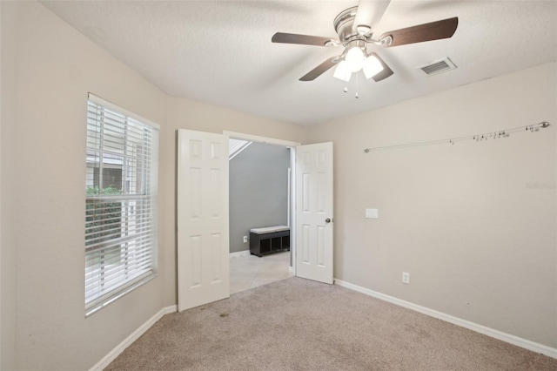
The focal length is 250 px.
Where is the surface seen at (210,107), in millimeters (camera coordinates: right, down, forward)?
(-874, -996, 3158)

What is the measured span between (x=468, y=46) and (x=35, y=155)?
9.91 ft

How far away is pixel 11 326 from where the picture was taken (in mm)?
1301

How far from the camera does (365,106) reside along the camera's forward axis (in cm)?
322

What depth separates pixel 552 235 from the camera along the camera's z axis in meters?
2.09

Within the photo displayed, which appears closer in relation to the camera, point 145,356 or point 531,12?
point 531,12

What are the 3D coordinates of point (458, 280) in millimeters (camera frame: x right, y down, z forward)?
(1867, 990, 2566)

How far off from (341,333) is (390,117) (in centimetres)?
256

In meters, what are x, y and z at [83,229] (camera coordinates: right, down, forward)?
(-1.38, 0.31, 1.74)

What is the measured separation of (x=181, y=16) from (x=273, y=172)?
449 cm

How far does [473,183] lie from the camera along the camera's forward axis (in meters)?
2.50

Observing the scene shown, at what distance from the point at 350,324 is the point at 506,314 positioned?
141cm

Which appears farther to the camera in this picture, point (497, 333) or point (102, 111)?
point (497, 333)

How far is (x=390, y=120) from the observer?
3.16 m

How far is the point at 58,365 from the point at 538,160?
393 cm

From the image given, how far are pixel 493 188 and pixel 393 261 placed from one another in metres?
1.32

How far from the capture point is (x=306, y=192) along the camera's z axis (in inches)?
156

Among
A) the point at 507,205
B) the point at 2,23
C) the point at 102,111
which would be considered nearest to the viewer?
the point at 2,23

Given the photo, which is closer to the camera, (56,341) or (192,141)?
(56,341)

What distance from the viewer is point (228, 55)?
78.6 inches

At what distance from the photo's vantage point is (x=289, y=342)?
88.2 inches

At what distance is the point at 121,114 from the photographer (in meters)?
2.13

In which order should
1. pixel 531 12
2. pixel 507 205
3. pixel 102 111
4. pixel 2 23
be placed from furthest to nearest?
pixel 507 205
pixel 102 111
pixel 531 12
pixel 2 23
